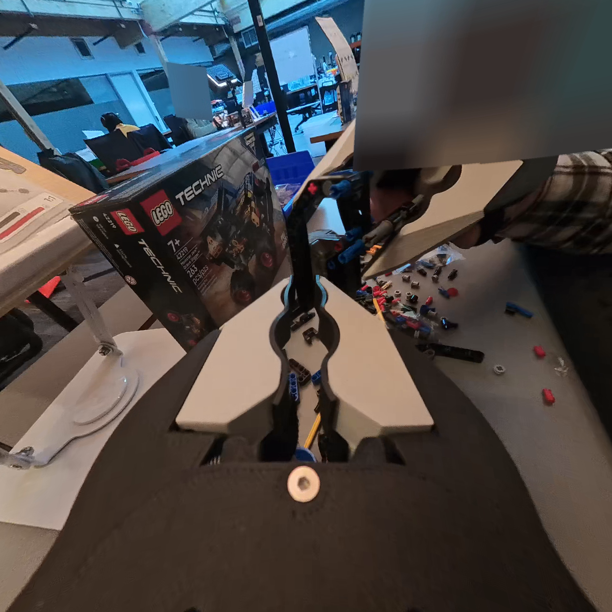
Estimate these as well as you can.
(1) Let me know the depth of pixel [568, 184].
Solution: 20.7 cm
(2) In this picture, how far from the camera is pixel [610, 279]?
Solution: 23.5 cm
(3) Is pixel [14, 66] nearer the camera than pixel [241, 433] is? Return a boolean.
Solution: false
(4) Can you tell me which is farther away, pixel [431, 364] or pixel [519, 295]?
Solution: pixel [519, 295]
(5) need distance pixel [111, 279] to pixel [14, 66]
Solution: 530.4 cm
